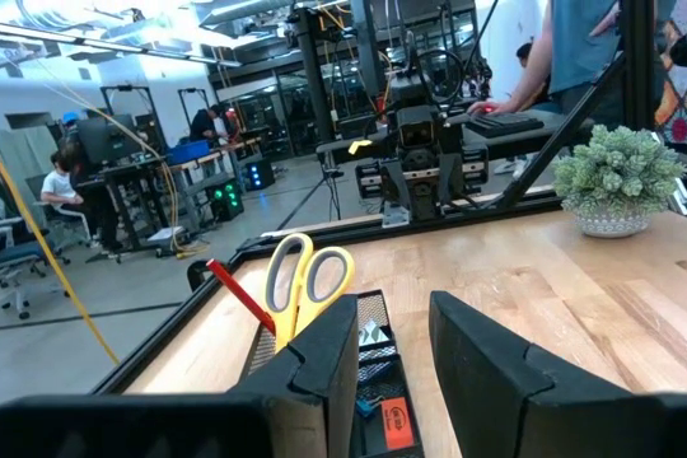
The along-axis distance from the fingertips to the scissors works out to eighteen centimetres.
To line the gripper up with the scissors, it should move six centimetres to the left and eleven centimetres down.
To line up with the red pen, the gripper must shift left.
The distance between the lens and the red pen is thirty centimetres.
